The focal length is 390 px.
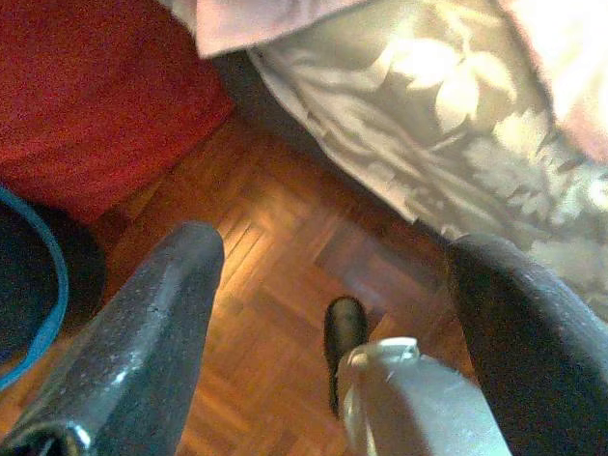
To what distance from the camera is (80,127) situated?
484 mm

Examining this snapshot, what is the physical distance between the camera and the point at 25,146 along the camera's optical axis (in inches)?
17.70

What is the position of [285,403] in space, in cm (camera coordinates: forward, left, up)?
(65.5, 3.2, -29.5)

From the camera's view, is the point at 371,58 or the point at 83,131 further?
the point at 83,131

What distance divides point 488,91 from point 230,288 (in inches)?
20.66

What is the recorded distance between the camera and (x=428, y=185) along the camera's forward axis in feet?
1.22

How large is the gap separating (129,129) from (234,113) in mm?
194

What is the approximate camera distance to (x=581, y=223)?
28.8 centimetres

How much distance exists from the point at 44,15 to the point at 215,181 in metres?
0.35

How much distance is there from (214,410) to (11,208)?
1.411 feet

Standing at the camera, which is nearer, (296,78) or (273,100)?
(296,78)

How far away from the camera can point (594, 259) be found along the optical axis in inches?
12.59

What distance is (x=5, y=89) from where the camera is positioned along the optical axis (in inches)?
15.40

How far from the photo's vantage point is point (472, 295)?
0.288ft

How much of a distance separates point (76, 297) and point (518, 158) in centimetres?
60.7

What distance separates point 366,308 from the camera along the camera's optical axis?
0.66 m

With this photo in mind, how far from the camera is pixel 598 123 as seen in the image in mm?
225

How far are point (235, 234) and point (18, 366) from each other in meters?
0.35

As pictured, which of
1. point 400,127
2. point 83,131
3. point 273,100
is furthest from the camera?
point 83,131

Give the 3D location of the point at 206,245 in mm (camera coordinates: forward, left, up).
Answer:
(88, 22, -4)

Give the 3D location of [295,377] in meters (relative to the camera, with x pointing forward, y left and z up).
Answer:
(0.658, 0.014, -0.252)

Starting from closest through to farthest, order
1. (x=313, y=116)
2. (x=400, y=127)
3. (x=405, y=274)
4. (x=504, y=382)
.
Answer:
(x=504, y=382) → (x=400, y=127) → (x=313, y=116) → (x=405, y=274)

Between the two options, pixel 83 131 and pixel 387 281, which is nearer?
pixel 83 131
